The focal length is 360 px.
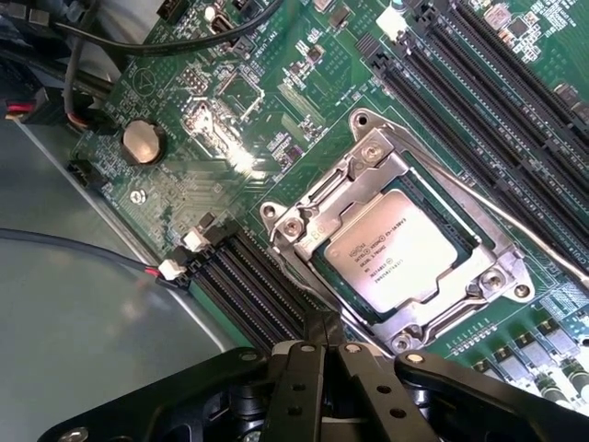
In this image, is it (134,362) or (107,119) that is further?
(107,119)

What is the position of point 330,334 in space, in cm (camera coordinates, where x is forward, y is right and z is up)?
(12.6, 1.3, -3.8)

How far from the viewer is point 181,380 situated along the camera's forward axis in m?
0.089

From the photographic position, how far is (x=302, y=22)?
0.475 ft

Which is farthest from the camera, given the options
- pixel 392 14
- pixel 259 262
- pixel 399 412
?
pixel 259 262

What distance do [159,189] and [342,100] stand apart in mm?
97

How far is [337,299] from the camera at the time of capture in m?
0.163

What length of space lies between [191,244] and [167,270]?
19mm

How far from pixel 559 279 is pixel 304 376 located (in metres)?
0.114

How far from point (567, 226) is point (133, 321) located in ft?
0.576

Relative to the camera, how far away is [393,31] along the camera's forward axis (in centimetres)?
12.2

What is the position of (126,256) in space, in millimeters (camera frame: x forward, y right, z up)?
(177, -82, -15)

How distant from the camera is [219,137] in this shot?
164mm

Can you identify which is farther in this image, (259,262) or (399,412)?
(259,262)

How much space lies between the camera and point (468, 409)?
85 mm

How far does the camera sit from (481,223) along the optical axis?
141 mm

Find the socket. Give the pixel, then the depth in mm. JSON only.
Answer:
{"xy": [304, 226], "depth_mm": 157}

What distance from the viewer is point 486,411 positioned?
0.081 metres
